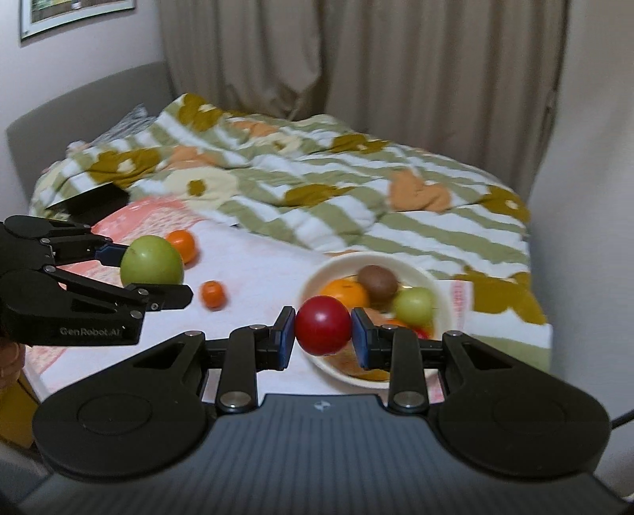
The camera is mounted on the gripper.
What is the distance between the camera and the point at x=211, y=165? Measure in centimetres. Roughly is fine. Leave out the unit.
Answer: 103
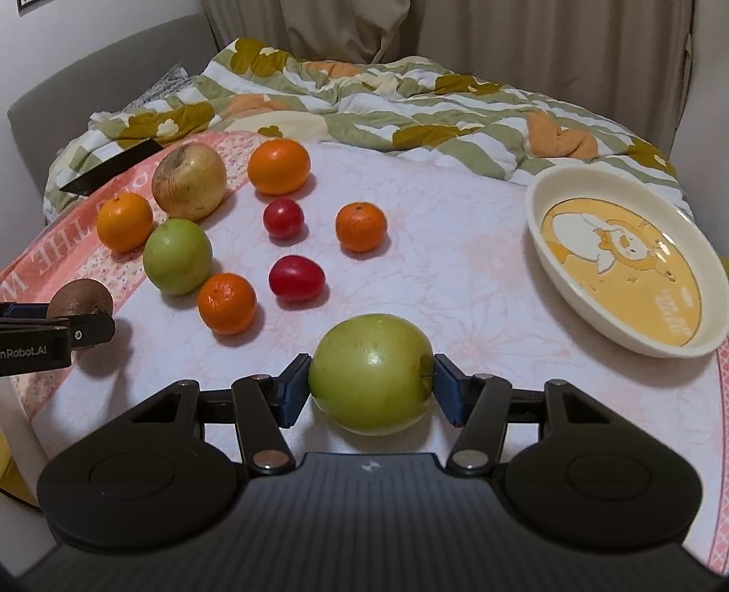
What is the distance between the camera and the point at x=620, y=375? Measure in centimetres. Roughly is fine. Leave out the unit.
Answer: 16
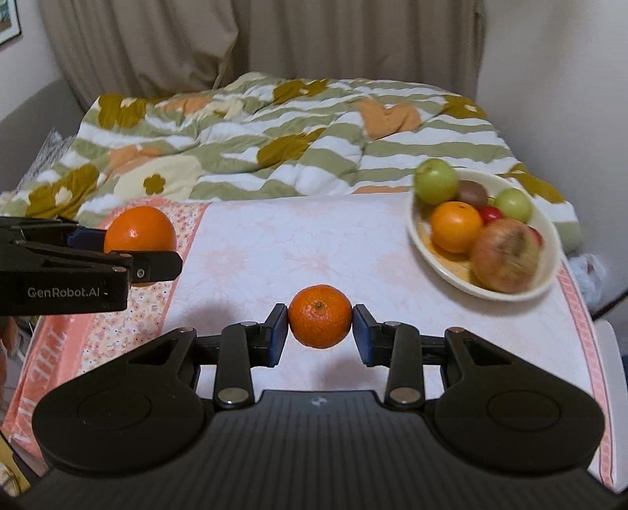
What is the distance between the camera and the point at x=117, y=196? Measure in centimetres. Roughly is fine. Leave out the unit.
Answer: 68
